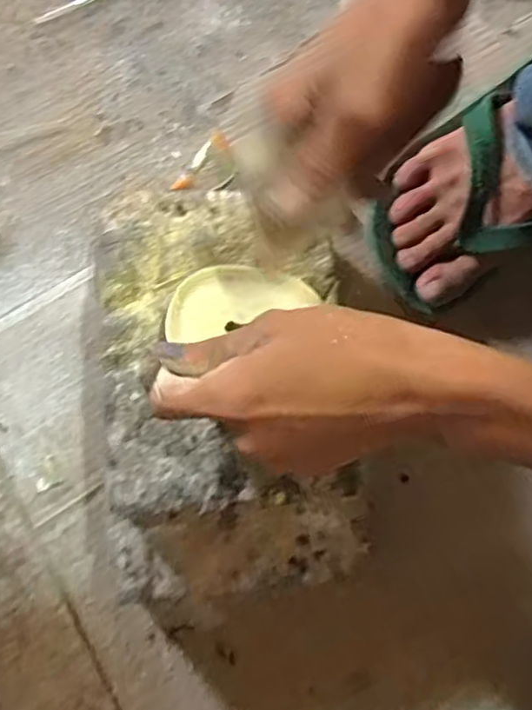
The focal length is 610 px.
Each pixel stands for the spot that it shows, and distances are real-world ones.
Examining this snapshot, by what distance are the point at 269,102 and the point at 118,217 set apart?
0.171m

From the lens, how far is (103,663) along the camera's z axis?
0.417 meters

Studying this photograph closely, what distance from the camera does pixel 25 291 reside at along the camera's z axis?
41.5 cm

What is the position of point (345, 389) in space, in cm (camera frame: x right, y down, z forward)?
(3.1, 1.0, 28.6)

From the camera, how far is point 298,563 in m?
0.395

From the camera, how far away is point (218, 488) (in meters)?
0.354

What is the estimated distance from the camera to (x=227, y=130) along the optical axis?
1.490 feet

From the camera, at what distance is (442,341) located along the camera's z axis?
0.933 feet

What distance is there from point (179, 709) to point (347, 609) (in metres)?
0.116

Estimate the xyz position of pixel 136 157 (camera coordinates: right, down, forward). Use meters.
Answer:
(-0.098, -0.151, 0.440)

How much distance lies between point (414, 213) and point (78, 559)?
1.064ft

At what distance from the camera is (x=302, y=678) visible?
43.9 cm

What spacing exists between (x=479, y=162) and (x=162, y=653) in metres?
0.379

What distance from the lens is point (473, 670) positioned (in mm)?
465

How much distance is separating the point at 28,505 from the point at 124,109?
288mm

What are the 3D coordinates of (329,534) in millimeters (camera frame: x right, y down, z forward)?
(29, 91, 398)

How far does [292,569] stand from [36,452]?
0.167 m

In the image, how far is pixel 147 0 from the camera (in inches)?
17.59
